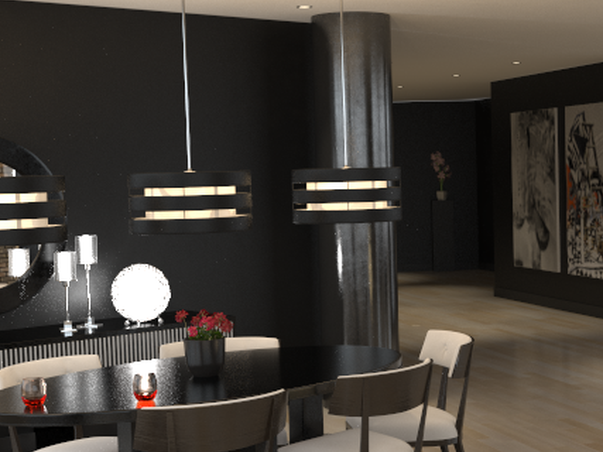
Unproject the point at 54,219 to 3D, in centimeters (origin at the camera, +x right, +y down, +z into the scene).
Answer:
(-150, -4, 781)

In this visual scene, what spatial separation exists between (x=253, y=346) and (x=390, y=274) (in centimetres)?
227

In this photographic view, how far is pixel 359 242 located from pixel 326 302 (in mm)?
497

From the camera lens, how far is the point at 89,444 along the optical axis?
229 inches

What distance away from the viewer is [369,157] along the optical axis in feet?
28.0

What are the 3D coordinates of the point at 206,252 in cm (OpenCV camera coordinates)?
(-63, 18, 853)

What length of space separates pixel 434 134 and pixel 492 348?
29.8ft

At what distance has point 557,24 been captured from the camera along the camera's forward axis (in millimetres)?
9435

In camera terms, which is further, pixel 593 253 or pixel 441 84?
pixel 441 84

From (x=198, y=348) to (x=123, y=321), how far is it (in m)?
2.42

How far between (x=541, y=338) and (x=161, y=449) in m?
7.64

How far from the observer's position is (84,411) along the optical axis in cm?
487

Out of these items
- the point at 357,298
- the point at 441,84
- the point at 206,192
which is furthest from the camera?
the point at 441,84

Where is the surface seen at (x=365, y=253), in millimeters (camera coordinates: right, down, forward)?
(439, 189, 8534)

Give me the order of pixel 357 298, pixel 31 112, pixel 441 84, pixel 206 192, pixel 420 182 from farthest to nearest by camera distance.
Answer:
pixel 420 182 > pixel 441 84 > pixel 357 298 > pixel 31 112 > pixel 206 192

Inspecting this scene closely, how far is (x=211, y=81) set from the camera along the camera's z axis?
28.0 feet

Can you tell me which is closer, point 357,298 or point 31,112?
point 31,112

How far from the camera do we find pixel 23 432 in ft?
25.4

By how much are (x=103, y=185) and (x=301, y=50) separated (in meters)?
1.87

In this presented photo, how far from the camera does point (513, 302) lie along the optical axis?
49.1 ft

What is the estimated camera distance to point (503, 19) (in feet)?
29.6

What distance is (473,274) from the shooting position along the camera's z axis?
19.1m
